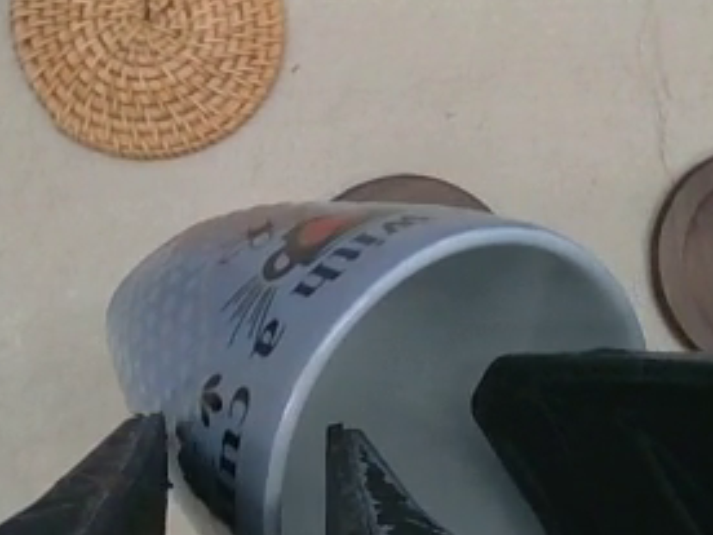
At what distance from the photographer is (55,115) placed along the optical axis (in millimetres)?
351

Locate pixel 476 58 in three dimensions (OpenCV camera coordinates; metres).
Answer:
(0.045, -0.080, 0.388)

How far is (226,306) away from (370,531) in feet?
0.172

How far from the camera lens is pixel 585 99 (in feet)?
1.297

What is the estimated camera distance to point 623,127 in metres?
0.397

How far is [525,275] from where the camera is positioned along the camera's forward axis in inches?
5.94

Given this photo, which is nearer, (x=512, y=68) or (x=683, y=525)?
(x=683, y=525)

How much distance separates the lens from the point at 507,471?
6.88 inches

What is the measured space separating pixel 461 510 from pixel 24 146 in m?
0.240

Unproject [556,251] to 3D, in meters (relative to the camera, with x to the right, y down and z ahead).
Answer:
(0.028, -0.002, 0.142)

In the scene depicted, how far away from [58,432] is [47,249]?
65 mm

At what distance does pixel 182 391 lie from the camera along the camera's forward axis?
0.466 ft

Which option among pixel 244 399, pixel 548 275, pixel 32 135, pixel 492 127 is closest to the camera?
pixel 244 399

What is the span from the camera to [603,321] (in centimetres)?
15.3

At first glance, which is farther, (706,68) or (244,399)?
(706,68)

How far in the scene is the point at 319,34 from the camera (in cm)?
37.7

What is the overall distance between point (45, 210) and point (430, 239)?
0.825 feet

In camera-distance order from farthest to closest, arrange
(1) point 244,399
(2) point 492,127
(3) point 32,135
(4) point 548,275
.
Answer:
(2) point 492,127 > (3) point 32,135 > (4) point 548,275 > (1) point 244,399

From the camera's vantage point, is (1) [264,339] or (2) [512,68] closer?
(1) [264,339]

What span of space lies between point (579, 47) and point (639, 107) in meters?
0.033

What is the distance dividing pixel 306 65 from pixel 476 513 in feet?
0.775

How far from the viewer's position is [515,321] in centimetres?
16.2

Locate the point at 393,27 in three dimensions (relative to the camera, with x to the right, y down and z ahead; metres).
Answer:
(0.014, -0.091, 0.383)
